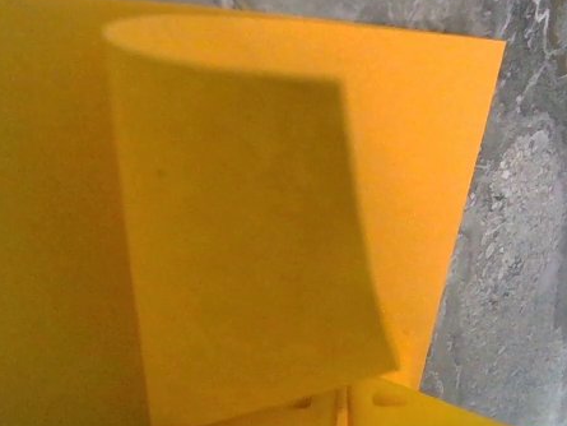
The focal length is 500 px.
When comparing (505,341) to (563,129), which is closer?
(563,129)

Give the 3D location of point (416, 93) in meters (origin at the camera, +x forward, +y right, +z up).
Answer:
(0.075, 0.020, 0.018)

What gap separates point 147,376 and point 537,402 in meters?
0.182

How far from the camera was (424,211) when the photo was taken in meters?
0.088

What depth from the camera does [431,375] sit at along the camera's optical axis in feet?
0.388

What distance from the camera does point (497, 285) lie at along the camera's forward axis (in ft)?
0.410

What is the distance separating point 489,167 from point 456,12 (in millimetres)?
37

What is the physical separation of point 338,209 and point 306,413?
3.0 centimetres

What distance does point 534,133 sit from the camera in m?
0.109

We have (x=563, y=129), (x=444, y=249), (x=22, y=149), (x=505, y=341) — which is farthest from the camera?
(x=505, y=341)

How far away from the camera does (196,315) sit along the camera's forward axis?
0.065 m

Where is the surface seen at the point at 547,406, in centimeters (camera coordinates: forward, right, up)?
(20.3, 11.3, -8.3)

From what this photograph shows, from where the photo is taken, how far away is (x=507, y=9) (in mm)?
86

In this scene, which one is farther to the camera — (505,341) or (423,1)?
(505,341)

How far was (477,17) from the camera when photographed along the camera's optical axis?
0.266 feet

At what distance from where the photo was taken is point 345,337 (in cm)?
8.2

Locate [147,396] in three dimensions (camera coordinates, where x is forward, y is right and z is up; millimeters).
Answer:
(65, -17, -23)

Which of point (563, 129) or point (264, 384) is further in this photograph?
point (563, 129)

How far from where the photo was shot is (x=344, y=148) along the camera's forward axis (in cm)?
6.9

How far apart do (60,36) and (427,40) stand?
5.1 centimetres

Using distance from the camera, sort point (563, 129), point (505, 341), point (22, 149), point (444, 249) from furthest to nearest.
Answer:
point (505, 341)
point (563, 129)
point (444, 249)
point (22, 149)

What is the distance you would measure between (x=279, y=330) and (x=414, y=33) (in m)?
0.048
